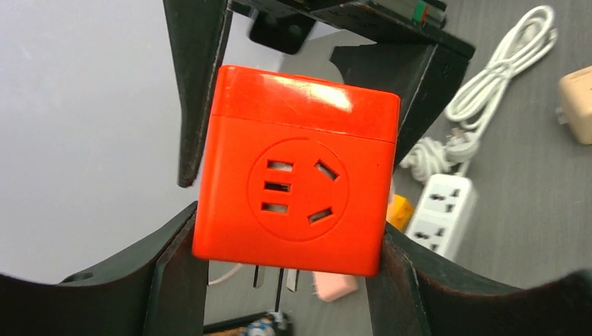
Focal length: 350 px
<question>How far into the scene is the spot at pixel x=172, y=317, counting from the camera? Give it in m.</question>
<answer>0.085 metres</answer>
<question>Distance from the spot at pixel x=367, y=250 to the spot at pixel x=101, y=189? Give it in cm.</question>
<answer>56.8 centimetres</answer>
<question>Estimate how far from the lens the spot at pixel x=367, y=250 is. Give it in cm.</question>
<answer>10.7 centimetres</answer>
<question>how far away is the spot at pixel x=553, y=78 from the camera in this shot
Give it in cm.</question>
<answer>42.5 centimetres</answer>
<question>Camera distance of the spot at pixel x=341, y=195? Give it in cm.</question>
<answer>10.6 centimetres</answer>
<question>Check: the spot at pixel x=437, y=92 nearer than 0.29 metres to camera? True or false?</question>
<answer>true</answer>
